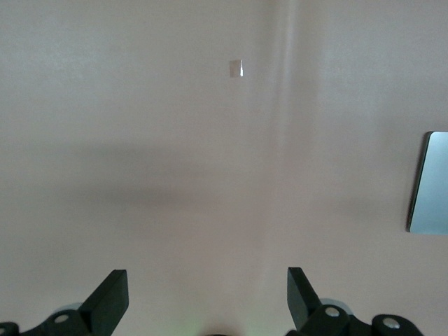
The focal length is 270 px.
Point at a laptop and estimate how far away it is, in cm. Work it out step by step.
Pixel: (430, 183)
Endpoints: (427, 133), (427, 234)
Size in the image = 234 − 133 = 101 px
True size ≈ 21.0 cm
Depth = focal length × true size ÷ size in the image = 270 × 21.0 ÷ 101 = 56.1 cm
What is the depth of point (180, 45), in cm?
48.7
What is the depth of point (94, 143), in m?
0.536
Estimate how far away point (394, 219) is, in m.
0.557
